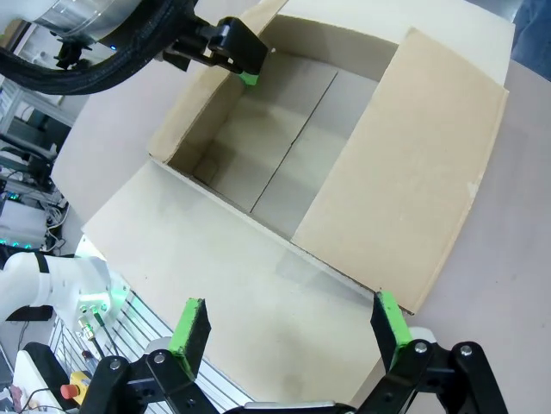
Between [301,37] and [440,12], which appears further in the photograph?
[301,37]

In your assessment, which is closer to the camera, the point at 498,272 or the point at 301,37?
the point at 498,272

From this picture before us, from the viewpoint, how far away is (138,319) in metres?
0.618

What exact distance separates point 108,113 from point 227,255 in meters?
0.495

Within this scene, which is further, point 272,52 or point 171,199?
point 272,52

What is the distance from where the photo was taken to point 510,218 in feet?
1.008

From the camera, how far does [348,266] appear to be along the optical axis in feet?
0.791

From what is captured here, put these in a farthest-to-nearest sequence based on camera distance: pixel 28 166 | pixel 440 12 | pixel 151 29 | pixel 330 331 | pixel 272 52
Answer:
pixel 28 166
pixel 272 52
pixel 440 12
pixel 330 331
pixel 151 29

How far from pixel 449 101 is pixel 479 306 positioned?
23.2 cm

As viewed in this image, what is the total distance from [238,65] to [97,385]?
24.8 cm

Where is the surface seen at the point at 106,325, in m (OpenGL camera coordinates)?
(-0.417, -0.269, -0.640)

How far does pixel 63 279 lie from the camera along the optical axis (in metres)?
0.539

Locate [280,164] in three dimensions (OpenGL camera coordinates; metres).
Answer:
(0.001, 0.066, -0.418)

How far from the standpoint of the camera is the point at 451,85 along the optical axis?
243 mm

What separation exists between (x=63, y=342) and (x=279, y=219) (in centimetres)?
77.6

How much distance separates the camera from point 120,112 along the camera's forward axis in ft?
1.837

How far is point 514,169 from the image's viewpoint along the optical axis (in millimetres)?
315

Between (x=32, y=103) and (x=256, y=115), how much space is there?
181.8cm

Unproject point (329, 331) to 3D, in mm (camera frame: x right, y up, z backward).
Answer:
(41, -98, -245)

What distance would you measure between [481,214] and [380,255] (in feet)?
0.604

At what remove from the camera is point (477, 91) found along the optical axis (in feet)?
0.791

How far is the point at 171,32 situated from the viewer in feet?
0.583

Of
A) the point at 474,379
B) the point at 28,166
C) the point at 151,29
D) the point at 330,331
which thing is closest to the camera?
the point at 474,379
